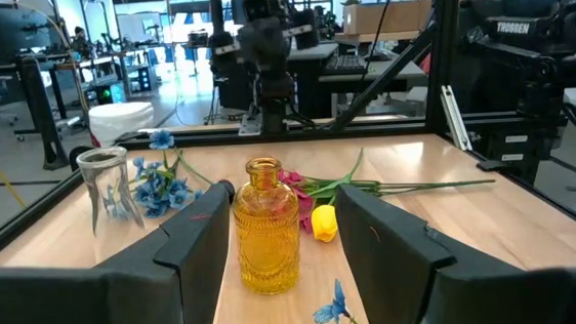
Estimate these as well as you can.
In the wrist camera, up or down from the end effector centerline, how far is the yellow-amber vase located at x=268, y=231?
down: 12.4 cm
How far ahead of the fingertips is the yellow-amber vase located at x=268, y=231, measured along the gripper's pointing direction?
16.7 cm
